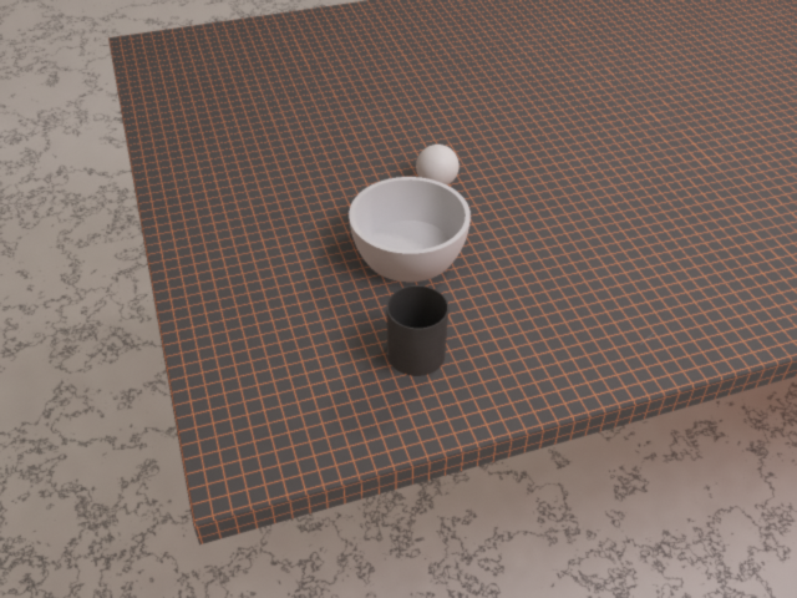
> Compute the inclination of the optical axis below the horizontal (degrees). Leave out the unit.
45
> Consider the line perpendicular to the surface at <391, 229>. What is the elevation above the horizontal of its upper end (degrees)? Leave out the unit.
88
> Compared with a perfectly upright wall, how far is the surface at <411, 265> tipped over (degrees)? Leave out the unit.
11
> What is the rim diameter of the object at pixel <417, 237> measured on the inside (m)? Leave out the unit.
0.101
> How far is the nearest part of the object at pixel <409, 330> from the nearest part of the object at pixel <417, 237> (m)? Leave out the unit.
0.051
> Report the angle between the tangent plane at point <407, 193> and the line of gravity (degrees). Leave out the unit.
10
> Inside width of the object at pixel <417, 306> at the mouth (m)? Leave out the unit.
0.047
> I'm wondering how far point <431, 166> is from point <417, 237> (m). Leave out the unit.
0.080
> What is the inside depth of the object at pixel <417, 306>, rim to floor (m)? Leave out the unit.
0.054
